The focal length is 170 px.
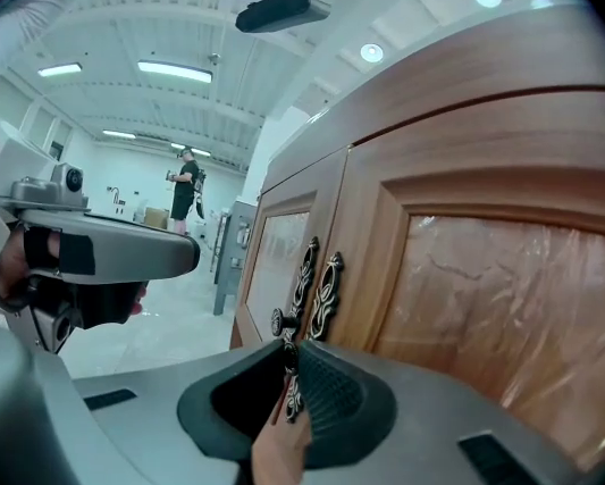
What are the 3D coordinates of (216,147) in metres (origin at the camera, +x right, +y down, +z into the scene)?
(-2.591, -2.969, 4.543)

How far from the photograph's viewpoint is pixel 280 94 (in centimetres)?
227.6

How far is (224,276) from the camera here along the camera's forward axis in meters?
1.107

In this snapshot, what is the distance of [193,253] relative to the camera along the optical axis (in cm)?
11.3

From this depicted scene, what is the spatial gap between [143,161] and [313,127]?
23.522 feet

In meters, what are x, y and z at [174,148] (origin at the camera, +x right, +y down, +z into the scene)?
(-4.125, -3.173, 4.399)

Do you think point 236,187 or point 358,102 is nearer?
point 358,102

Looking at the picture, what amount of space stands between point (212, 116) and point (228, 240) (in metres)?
4.028

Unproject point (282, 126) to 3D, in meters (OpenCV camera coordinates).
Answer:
(-0.388, -2.370, 3.137)

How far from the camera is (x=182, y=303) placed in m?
1.130

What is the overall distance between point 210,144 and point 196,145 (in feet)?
1.529

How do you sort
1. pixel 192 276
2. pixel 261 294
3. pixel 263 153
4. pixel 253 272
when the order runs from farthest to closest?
pixel 263 153, pixel 192 276, pixel 253 272, pixel 261 294

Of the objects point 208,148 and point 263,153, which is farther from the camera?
point 208,148

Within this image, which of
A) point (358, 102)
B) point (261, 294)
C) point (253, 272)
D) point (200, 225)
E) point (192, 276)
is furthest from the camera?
point (200, 225)

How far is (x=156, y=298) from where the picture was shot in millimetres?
1060

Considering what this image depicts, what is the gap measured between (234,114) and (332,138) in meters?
4.008

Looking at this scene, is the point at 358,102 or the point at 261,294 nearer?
the point at 358,102

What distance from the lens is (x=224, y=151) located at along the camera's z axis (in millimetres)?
4737

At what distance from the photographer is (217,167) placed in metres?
5.292

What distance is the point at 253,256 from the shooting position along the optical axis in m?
0.373

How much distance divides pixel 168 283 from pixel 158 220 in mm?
4781

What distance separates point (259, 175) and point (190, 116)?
273.6cm

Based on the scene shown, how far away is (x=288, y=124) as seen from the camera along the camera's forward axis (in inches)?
130.91
